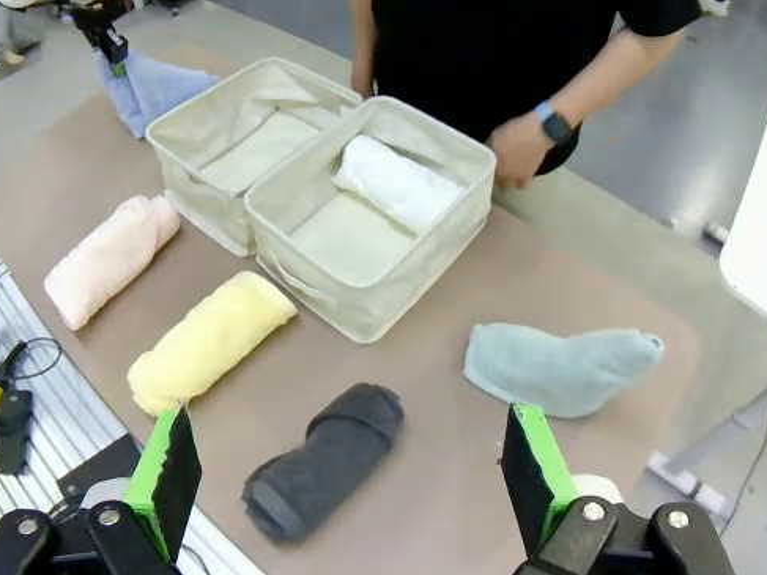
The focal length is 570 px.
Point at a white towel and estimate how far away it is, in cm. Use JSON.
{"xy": [396, 183], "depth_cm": 78.6}
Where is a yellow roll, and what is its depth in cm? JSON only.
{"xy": [224, 328], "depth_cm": 67.7}
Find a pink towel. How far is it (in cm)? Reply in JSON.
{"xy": [115, 252], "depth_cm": 75.8}
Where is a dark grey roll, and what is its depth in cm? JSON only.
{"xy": [295, 490], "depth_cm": 54.7}
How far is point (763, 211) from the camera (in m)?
0.85
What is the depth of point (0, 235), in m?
0.88
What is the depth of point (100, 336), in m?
0.75
